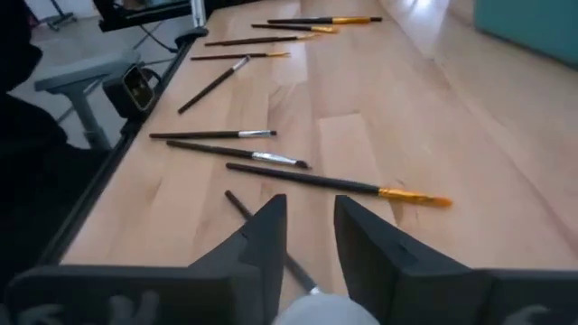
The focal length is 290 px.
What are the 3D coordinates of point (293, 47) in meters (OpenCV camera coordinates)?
(0.010, -0.171, 0.426)

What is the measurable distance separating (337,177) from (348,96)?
11.7 cm

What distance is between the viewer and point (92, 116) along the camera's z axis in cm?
79.1

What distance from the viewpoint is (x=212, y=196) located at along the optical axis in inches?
9.22

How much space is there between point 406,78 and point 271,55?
195 millimetres

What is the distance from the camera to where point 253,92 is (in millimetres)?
349

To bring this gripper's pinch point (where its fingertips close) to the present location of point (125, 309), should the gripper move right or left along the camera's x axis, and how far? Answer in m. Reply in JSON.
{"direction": "left", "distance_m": 0.030}

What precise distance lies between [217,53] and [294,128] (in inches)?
10.14

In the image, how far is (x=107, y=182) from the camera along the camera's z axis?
0.888 ft

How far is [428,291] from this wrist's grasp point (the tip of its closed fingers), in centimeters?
6.0

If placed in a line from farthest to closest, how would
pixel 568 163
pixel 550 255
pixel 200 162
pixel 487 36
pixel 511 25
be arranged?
pixel 487 36
pixel 511 25
pixel 200 162
pixel 568 163
pixel 550 255

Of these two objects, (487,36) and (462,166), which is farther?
(487,36)

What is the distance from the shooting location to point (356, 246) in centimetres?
8.3

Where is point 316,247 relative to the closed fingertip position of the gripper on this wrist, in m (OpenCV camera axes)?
(0.008, 0.034, 0.076)

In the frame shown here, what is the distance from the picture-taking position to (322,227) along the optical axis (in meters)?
0.195

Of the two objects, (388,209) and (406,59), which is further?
(406,59)

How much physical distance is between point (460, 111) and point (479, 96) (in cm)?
3.2

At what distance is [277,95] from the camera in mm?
333

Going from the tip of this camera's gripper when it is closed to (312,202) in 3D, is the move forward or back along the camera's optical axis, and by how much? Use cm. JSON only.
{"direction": "forward", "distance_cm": 10.3}

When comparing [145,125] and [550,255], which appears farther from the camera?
[145,125]

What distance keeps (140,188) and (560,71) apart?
1.321 feet

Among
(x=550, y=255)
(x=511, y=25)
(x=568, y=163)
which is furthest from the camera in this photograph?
(x=511, y=25)

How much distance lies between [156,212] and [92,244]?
0.165 feet

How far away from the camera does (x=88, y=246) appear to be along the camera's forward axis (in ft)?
0.717

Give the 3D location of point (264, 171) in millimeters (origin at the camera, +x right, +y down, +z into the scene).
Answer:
(-18, 5, 241)

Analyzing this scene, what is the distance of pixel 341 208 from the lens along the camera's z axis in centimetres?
9.4

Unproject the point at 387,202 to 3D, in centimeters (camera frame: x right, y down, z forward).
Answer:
(7.0, 2.6, 20.1)
